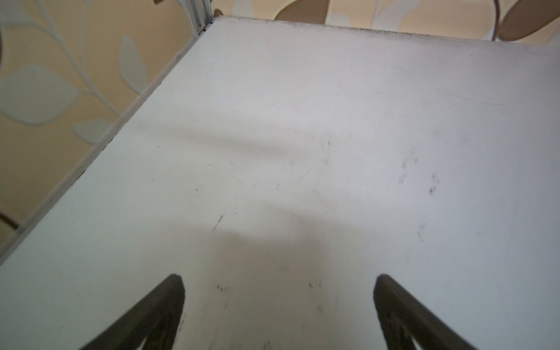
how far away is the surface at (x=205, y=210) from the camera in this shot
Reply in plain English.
Approximately 16.3cm.

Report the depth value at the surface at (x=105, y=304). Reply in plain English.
It's 13.0cm away.

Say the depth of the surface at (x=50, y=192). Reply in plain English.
22.1cm.

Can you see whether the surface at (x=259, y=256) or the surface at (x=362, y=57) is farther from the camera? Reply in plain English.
Farther: the surface at (x=362, y=57)

